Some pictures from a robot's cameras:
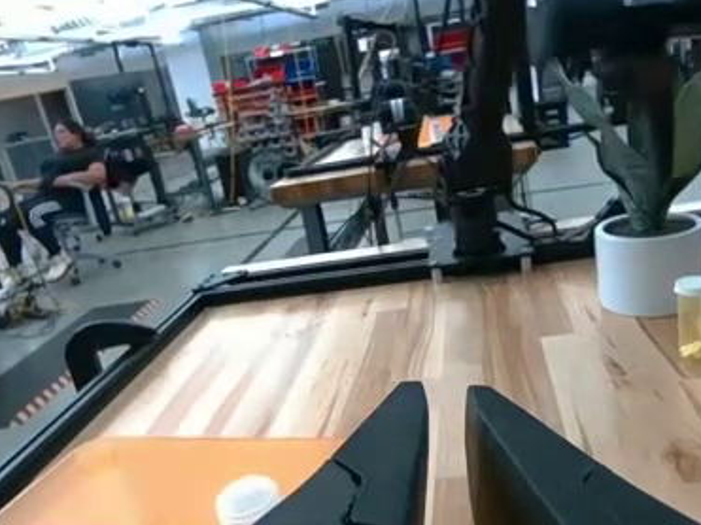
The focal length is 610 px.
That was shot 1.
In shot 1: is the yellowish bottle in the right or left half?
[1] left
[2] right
2
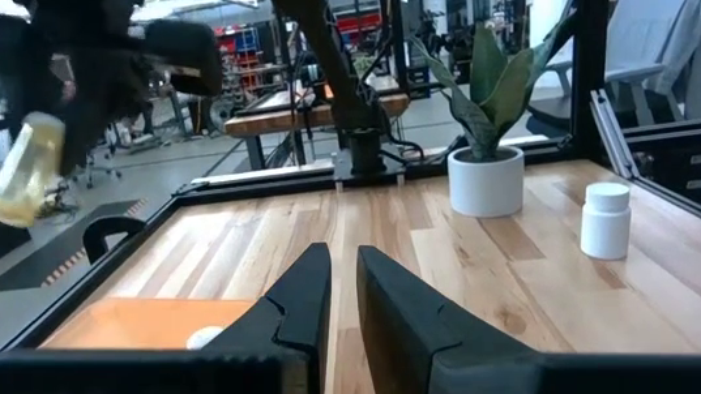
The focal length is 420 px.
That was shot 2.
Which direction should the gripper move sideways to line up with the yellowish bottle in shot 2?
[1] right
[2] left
2
